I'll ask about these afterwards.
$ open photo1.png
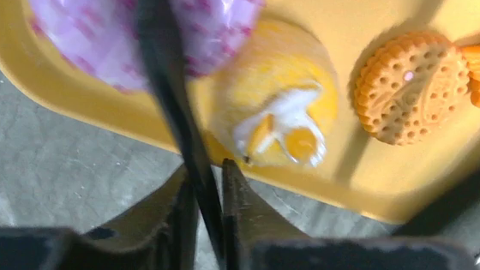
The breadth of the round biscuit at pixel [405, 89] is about 0.047 metres.
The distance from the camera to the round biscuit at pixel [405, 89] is 0.148 metres.
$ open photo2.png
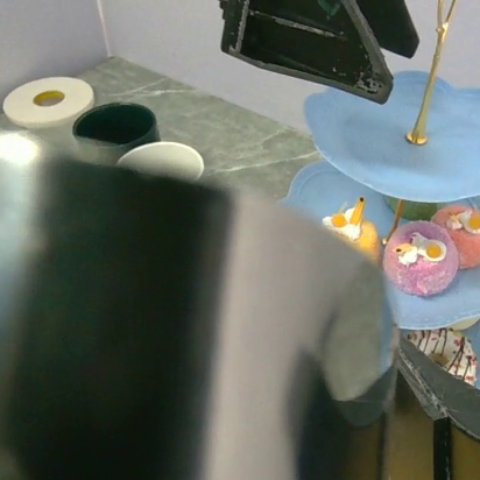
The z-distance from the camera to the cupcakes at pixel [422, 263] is 0.360 metres.
